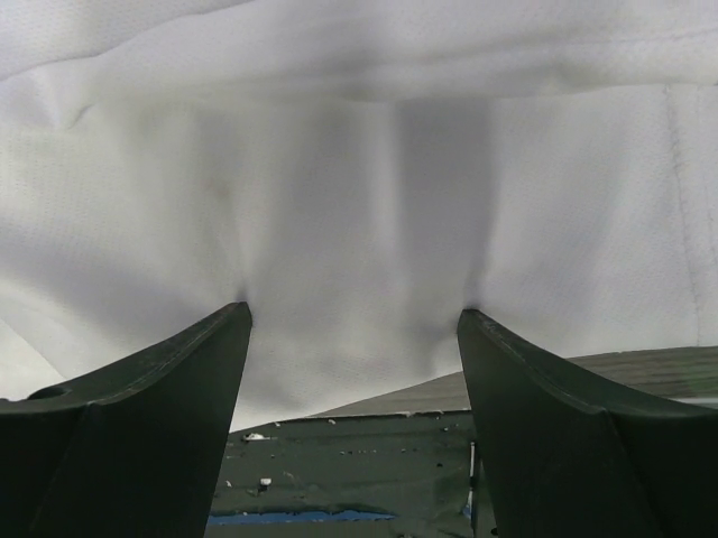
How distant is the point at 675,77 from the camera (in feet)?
0.37

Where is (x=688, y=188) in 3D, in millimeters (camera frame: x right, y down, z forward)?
(95, -23, 126)

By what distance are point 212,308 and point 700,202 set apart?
0.15m

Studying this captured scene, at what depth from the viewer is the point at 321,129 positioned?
0.12 meters

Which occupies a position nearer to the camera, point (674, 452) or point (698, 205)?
point (674, 452)

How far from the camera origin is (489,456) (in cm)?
11.7

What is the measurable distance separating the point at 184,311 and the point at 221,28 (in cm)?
8.8

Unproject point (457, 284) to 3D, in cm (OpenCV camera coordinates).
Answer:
(3.1, 0.5, 14.3)

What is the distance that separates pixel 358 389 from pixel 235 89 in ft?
0.35

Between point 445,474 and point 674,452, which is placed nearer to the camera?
point 674,452

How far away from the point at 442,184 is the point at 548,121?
0.03 m

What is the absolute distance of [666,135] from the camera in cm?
12.1

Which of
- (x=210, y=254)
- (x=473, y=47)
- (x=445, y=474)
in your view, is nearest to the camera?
(x=473, y=47)

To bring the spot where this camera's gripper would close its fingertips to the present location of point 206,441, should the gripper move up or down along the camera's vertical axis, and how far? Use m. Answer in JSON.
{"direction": "down", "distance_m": 0.026}

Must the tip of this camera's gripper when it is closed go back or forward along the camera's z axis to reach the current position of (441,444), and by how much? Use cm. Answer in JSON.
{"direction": "forward", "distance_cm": 3.0}

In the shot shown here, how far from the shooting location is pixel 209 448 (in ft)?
0.37

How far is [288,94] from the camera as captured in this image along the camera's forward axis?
119mm

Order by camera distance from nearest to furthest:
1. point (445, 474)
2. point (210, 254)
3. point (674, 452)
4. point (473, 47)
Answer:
1. point (674, 452)
2. point (473, 47)
3. point (210, 254)
4. point (445, 474)

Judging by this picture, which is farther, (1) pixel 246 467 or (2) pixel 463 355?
(1) pixel 246 467

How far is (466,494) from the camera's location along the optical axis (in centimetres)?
19.3

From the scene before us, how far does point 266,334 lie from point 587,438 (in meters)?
0.11

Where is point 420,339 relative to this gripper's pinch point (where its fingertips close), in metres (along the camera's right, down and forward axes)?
(0.023, 0.006, 0.003)

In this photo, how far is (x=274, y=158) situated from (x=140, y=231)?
0.160 feet

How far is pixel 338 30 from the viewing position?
11.0cm

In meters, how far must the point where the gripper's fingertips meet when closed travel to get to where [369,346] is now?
0.01

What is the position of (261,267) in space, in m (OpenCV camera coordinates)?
(-0.032, 0.000, 0.142)

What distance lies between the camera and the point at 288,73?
0.12 m
